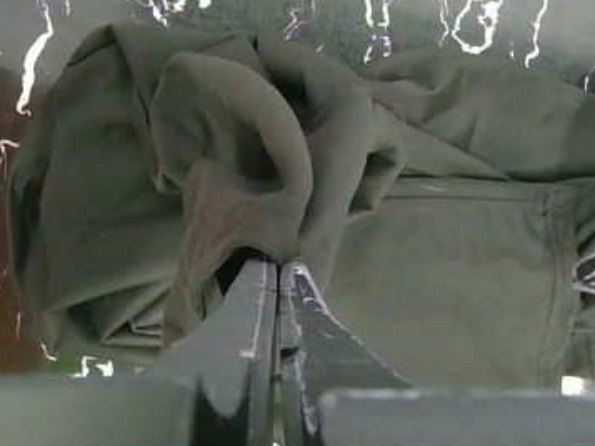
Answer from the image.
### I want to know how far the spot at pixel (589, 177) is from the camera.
From the look of it, the spot at pixel (589, 177) is 38.2 cm from the camera.

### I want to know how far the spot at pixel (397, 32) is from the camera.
From the look of it, the spot at pixel (397, 32) is 38.0 cm from the camera.

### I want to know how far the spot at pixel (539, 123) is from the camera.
From the look of it, the spot at pixel (539, 123) is 38.7 cm from the camera.

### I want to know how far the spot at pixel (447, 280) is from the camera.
From the look of it, the spot at pixel (447, 280) is 36.2 cm from the camera.

